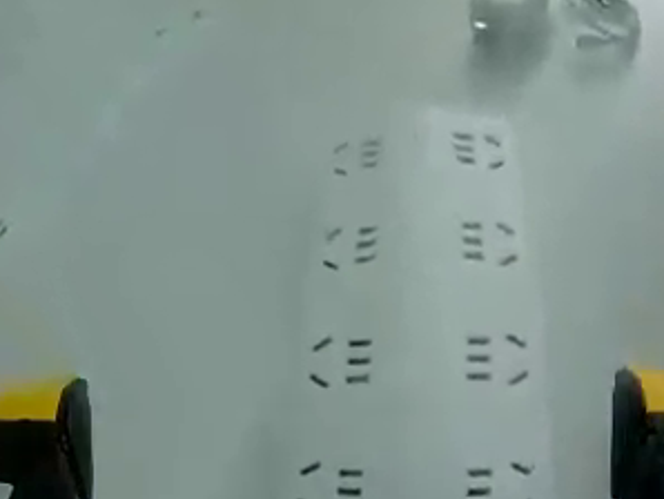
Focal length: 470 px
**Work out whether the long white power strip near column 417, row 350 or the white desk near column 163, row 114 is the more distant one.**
the white desk

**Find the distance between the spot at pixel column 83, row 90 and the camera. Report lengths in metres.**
~0.327 metres

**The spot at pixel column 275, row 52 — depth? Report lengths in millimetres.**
~298 millimetres

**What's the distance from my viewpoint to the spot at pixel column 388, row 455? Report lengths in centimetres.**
~14.3 centimetres

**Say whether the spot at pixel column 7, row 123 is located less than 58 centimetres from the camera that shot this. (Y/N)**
Y

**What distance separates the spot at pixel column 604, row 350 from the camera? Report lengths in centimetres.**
~16.7 centimetres

